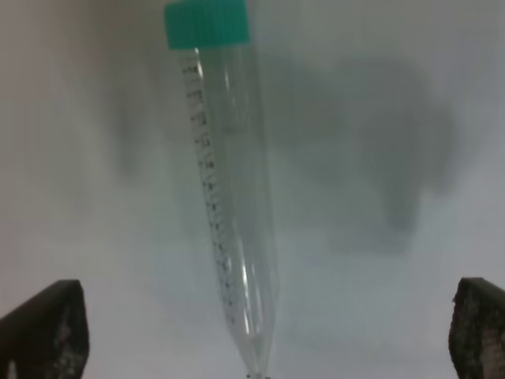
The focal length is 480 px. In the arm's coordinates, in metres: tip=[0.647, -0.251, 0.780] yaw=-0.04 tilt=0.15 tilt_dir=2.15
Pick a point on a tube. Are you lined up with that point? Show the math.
Tube: pixel (233, 197)
Spot straight below the gripper: (268, 249)
Error right in the image ≈ -0.012 m
Error up in the image ≈ 0.018 m
Image right, in the arm's axes = (cos(yaw), sin(yaw)) = (cos(-0.04), sin(-0.04)) = (0.999, -0.040)
Image up, in the arm's axes = (-sin(yaw), cos(yaw)) = (0.040, 0.999)
Move = error right × image right + error up × image up = -0.012 × (0.999, -0.040) + 0.018 × (0.040, 0.999) = (-0.011, 0.018) m
Target = tip + move = (0.647, -0.251) + (-0.011, 0.018) = (0.636, -0.233) m
Length of the move = √((-0.011)² + 0.018²) = 0.021 m
Lined up (within 0.02 m)? 0.021 ≥ 0.02, so no
